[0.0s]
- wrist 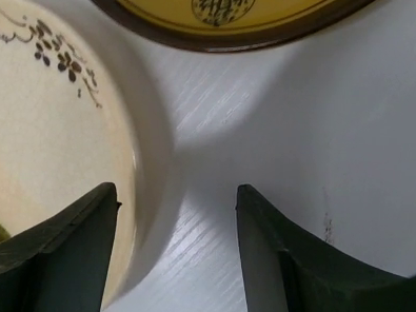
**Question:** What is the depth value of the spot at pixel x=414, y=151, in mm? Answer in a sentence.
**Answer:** Its depth is about 128 mm.

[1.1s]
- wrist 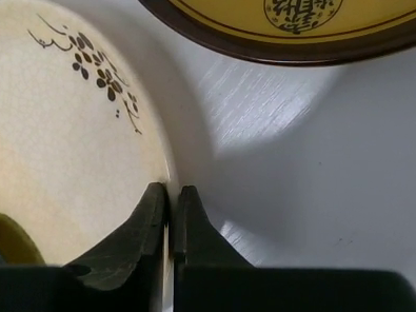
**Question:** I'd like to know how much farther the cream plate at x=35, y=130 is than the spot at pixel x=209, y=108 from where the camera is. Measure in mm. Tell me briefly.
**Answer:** 39 mm, approximately.

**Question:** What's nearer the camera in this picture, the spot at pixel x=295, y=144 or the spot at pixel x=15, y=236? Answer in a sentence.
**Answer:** The spot at pixel x=295, y=144 is in front.

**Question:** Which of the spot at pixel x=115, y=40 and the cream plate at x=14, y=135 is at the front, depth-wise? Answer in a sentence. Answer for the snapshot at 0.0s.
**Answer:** That would be the spot at pixel x=115, y=40.

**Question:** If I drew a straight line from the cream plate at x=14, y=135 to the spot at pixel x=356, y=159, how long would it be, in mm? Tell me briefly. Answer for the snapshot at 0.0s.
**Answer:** Close to 152 mm.

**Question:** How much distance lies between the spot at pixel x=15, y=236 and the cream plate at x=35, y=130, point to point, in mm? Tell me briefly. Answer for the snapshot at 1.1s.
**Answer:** Straight line: 58 mm.

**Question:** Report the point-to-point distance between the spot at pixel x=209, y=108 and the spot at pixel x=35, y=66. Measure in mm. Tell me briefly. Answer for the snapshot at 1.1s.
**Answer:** Roughly 84 mm.

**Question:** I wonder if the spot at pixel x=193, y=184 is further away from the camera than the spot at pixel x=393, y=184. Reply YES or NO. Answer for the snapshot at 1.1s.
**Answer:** YES

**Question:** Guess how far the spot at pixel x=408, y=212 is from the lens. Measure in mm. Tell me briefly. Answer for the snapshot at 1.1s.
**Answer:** 123 mm from the camera.

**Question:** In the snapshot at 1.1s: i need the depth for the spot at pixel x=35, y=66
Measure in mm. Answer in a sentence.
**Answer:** I'd say 174 mm.

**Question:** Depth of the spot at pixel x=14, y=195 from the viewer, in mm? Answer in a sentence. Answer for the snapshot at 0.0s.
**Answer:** It's 198 mm away.

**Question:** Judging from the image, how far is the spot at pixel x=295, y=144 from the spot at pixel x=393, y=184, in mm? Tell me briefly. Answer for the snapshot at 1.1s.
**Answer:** ~31 mm

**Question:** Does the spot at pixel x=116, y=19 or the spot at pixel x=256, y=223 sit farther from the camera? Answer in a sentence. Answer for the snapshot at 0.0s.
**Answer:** The farther one is the spot at pixel x=116, y=19.

